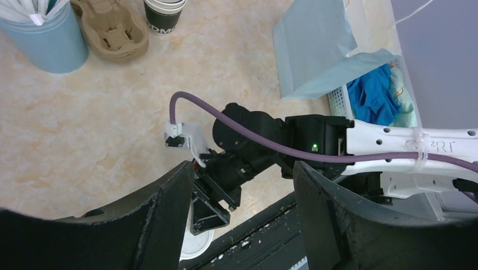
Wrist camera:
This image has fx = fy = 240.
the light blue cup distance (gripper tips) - 43.6 centimetres
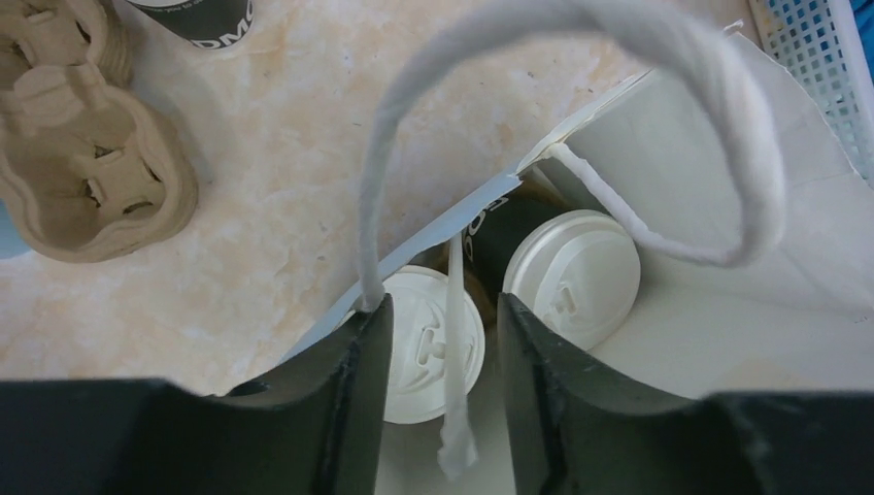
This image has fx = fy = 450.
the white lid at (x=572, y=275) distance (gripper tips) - 12.6 centimetres
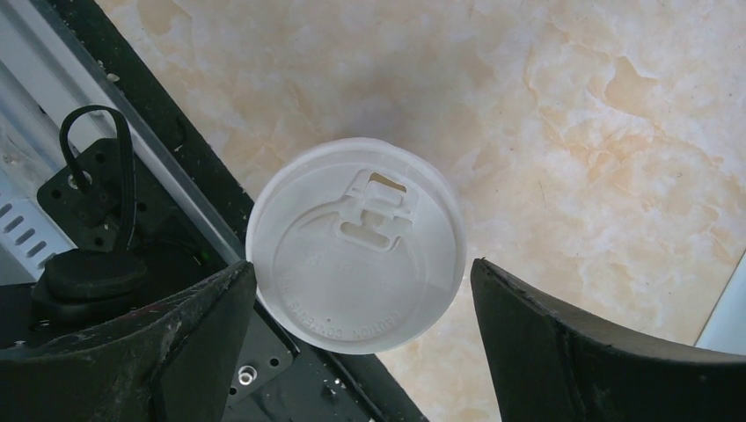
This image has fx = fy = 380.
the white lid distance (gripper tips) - 0.9 centimetres
